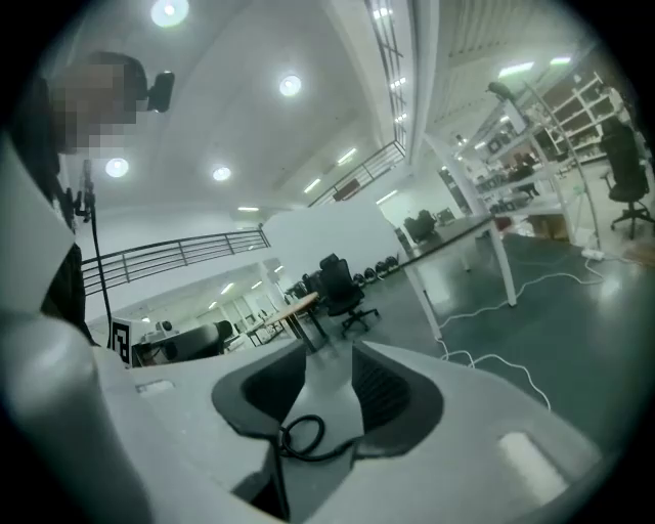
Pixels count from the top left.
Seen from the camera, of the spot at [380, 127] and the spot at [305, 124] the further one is the spot at [380, 127].
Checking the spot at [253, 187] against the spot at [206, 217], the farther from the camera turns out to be the spot at [253, 187].
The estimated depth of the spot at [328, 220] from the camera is 4.28 meters.
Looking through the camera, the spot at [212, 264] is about 3.47 meters away.
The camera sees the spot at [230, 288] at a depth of 4.53 meters.
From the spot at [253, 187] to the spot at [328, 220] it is 3.09 meters.
